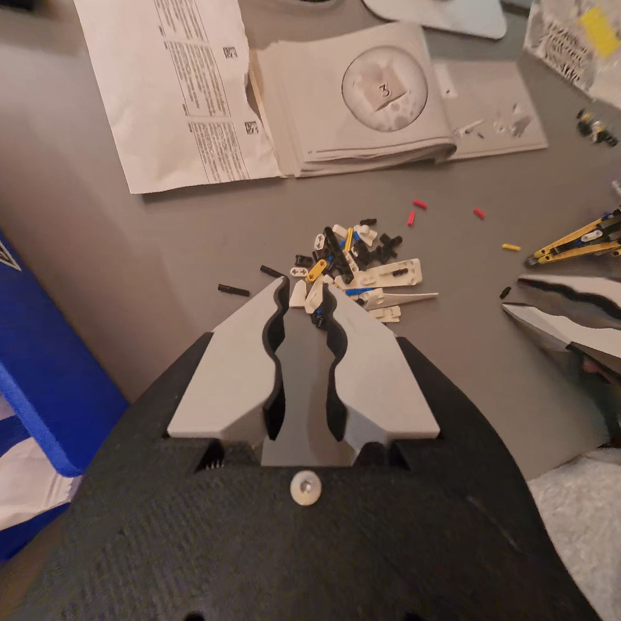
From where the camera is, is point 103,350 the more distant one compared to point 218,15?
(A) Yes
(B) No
B
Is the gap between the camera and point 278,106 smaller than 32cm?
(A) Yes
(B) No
A
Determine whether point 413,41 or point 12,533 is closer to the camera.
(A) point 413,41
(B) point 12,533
B
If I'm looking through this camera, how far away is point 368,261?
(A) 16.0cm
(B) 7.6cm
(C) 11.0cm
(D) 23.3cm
D
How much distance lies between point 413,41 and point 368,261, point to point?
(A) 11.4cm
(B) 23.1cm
B
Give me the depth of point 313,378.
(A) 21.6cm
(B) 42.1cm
A
